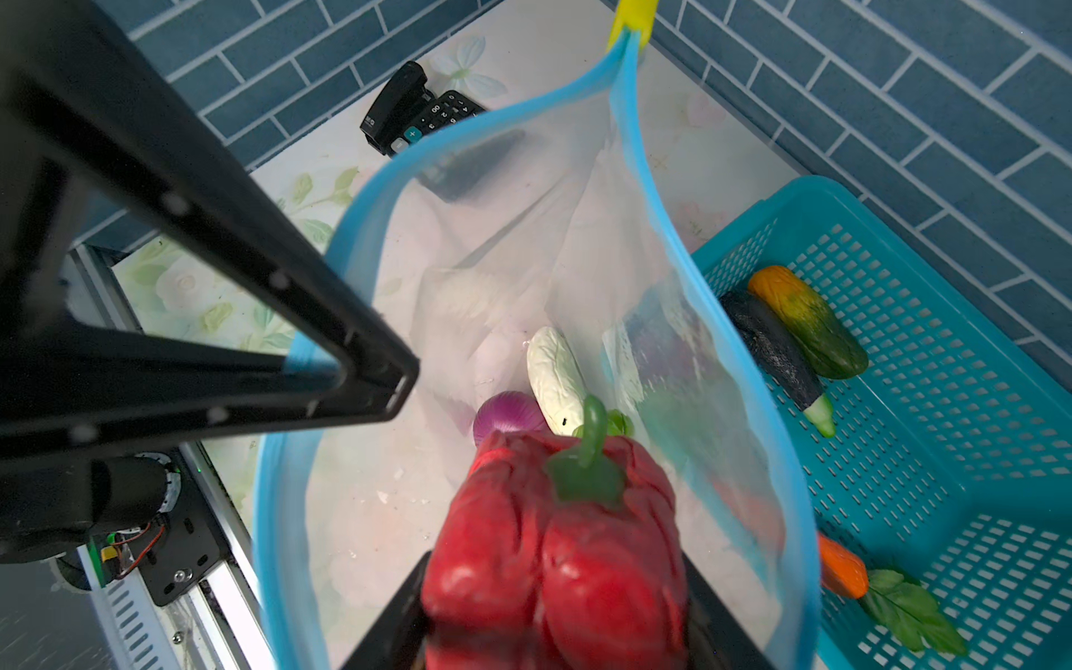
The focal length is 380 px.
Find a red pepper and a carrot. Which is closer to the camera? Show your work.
Red pepper: pixel (556, 582), depth: about 6.8 cm
Carrot: pixel (843, 566), depth: about 31.8 cm
Comparison: 6.8 < 31.8
Answer: red pepper
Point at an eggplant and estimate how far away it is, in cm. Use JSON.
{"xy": [776, 352], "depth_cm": 36.5}
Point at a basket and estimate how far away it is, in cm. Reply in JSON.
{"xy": [939, 482], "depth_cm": 36.7}
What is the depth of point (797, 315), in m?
0.364
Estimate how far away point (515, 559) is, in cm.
7.0
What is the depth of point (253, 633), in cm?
35.0
